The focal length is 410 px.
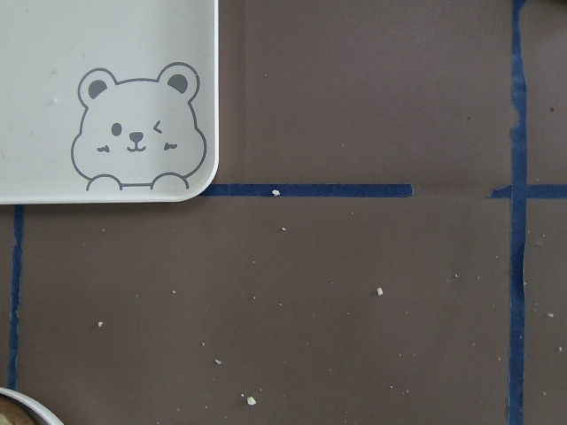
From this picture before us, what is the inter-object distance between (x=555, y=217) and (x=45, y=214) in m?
0.392

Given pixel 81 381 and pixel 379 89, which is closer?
pixel 379 89

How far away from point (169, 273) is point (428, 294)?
19.7 centimetres

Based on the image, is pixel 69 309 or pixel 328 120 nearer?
pixel 328 120

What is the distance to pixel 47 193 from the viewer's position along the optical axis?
0.341 m

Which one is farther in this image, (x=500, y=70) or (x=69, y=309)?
(x=69, y=309)

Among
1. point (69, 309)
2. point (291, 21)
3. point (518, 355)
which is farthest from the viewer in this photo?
point (69, 309)

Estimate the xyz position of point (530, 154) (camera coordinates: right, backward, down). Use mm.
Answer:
(172, -286, -40)

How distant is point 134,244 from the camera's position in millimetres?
331

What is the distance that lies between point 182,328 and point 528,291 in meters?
0.255

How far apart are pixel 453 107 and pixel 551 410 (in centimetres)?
22.1

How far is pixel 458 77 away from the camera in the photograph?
0.295 metres

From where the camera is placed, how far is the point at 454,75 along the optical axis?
0.969ft

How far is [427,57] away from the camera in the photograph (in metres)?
0.299

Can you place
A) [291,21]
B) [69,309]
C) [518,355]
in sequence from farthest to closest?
[69,309], [291,21], [518,355]

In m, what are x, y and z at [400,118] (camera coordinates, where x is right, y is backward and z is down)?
(0.085, -0.301, -0.068)

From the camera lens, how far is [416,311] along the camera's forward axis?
0.295 m

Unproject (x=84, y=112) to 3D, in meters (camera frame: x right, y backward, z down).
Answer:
(-0.165, -0.338, -0.081)

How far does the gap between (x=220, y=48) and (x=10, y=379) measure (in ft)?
1.073

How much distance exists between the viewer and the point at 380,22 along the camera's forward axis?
1.000 feet

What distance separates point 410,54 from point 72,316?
1.107ft

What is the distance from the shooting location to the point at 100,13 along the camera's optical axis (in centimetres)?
33.8

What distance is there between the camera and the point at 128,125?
0.332m
